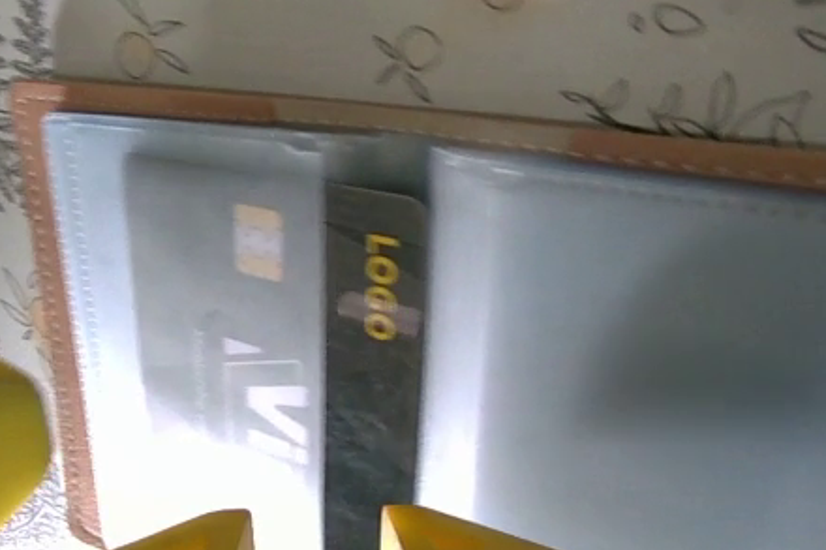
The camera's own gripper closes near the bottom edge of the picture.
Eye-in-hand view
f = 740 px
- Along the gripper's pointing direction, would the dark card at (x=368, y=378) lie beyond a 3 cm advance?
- No.
